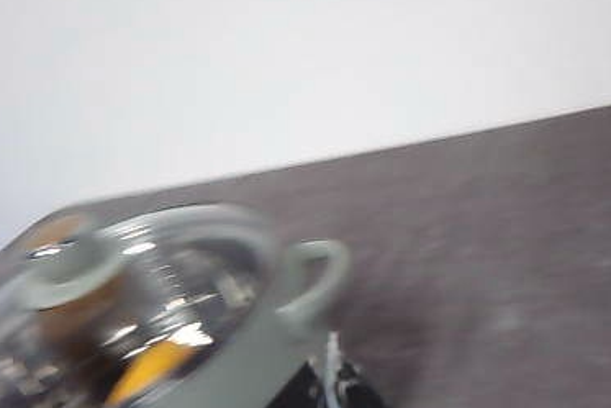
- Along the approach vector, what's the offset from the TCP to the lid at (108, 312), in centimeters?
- Approximately 37.1 cm.
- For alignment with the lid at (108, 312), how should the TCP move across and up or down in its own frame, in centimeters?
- 16.0 cm left and 17.7 cm down.
